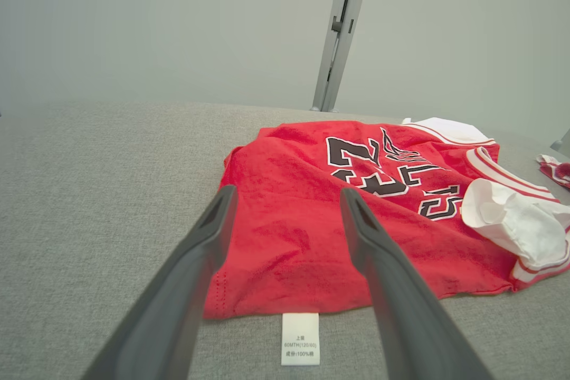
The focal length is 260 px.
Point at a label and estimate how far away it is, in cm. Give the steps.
Location: (300, 338)
Edge pixels: (281, 339), (319, 339)
Apparent size = 319 - 281 = 38 px
True size: about 2.6 cm
Distance = focal length * true size / apparent size = 260 * 2.6 / 38 = 17.8 cm
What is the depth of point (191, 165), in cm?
28.7
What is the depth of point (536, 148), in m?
0.497
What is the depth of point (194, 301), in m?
0.067
